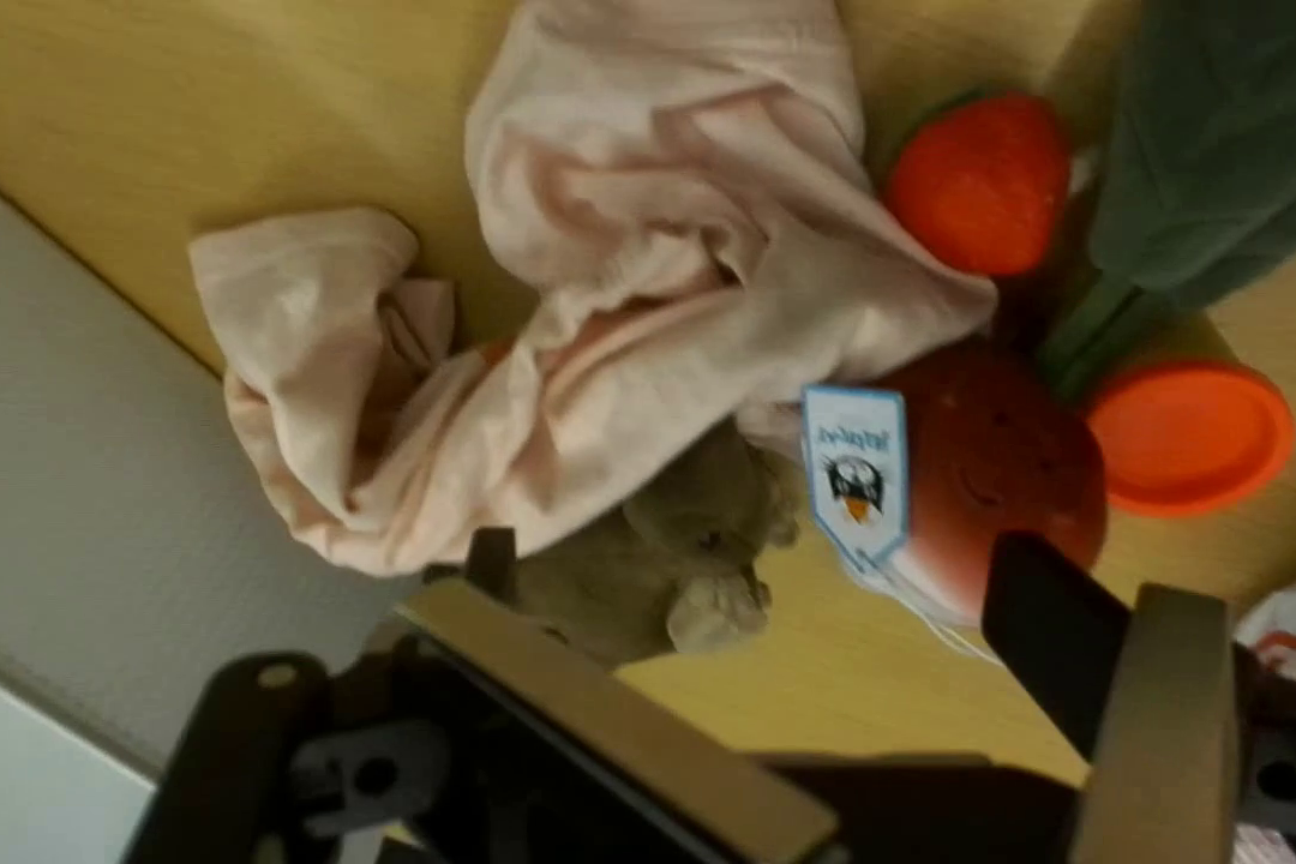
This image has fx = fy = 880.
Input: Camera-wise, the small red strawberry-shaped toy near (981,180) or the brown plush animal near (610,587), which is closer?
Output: The small red strawberry-shaped toy is nearer.
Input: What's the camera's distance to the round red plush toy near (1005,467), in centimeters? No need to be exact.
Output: 22 cm from the camera.
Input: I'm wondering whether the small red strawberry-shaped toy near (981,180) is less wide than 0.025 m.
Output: No
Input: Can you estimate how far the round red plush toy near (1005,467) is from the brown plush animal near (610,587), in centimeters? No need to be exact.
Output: Looks like 14 cm.
